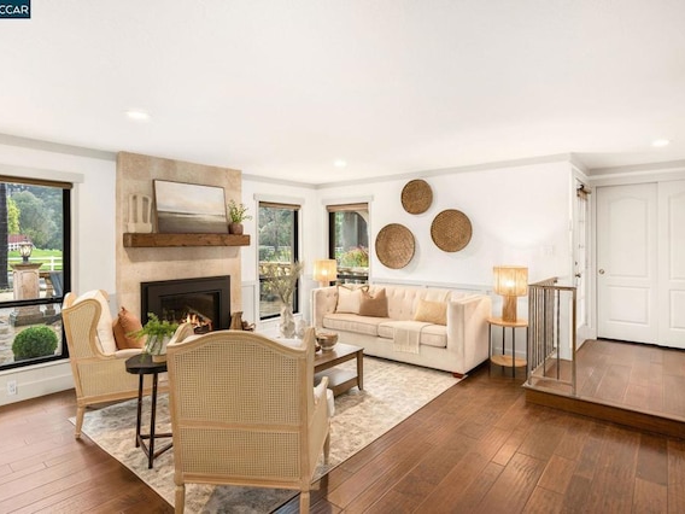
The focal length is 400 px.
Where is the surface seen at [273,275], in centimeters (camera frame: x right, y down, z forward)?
(-107, 29, 611)

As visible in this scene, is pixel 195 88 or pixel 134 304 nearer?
pixel 195 88

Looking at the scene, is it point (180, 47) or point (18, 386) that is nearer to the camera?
point (180, 47)

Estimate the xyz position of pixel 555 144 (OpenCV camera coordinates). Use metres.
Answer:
(2.20, -1.17, 4.11)

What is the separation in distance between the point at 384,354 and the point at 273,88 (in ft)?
11.1

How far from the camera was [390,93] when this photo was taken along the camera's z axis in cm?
272

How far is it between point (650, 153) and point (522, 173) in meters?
1.37

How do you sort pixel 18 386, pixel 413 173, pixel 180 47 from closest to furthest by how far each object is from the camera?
pixel 180 47 < pixel 18 386 < pixel 413 173

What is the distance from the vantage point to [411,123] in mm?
3422

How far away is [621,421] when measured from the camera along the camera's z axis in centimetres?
320

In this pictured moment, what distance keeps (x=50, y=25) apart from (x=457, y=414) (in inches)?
147

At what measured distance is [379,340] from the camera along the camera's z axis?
4.93 meters

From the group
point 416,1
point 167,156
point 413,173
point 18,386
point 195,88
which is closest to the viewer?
point 416,1

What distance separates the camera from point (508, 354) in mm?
5011

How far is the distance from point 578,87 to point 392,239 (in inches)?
142

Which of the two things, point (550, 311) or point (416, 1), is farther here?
point (550, 311)

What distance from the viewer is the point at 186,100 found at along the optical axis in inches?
112

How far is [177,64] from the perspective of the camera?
228cm

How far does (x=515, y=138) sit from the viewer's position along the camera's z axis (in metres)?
3.89

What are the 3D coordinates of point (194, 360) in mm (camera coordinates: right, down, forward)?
(-705, 492, 1890)

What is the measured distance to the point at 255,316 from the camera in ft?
19.0

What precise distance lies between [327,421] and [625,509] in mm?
1704

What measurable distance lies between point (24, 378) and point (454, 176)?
5.34 m
